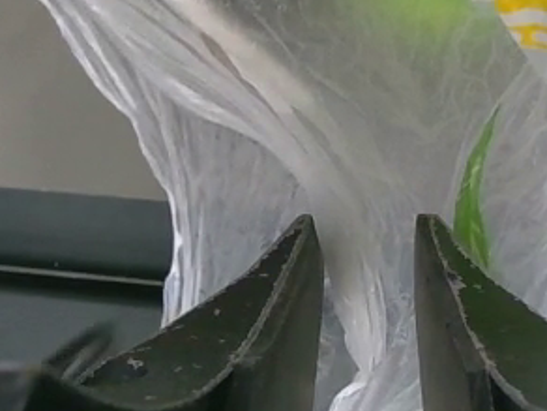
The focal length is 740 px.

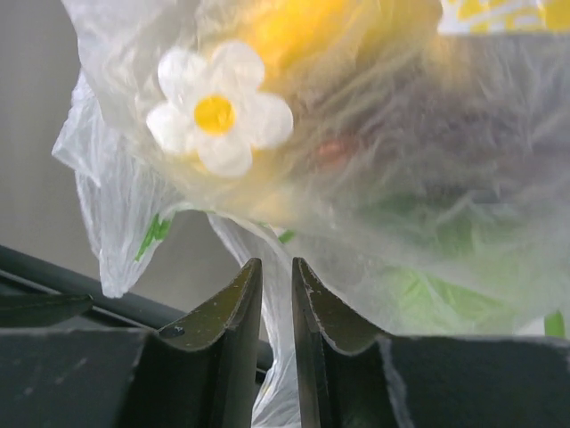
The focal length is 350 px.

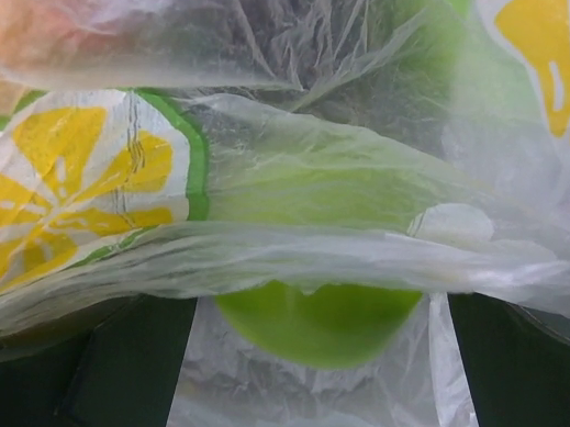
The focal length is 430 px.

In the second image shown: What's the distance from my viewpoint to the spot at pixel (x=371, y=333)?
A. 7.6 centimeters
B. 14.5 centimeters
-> A. 7.6 centimeters
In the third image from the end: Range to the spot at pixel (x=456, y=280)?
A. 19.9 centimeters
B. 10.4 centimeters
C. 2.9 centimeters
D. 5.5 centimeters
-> B. 10.4 centimeters
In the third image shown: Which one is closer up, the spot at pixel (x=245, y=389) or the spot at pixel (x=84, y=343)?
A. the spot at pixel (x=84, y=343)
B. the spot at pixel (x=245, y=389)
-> A. the spot at pixel (x=84, y=343)
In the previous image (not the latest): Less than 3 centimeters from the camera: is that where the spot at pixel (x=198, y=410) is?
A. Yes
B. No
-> B. No
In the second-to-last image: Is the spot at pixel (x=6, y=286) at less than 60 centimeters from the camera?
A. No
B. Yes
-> B. Yes
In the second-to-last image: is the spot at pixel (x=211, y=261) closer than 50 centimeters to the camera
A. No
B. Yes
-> B. Yes
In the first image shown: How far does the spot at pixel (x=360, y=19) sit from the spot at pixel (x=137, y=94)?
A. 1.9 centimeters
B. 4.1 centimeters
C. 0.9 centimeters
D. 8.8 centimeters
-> D. 8.8 centimeters
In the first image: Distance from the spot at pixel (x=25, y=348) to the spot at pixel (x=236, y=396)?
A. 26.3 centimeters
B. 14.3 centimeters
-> A. 26.3 centimeters
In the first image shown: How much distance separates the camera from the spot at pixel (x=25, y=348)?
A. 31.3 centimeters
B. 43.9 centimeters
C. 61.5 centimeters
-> A. 31.3 centimeters
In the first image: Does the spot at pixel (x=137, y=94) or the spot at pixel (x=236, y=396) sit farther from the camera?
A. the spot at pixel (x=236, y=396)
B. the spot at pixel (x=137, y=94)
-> B. the spot at pixel (x=137, y=94)
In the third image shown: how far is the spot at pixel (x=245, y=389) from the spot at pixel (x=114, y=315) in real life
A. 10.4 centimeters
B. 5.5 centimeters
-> A. 10.4 centimeters
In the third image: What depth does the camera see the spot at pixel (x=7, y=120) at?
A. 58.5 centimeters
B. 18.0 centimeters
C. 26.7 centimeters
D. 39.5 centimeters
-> B. 18.0 centimeters
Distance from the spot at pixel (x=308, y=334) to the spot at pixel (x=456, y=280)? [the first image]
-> 2.9 centimeters
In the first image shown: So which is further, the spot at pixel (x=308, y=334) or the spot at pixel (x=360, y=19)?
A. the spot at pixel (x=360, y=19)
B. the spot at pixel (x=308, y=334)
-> A. the spot at pixel (x=360, y=19)
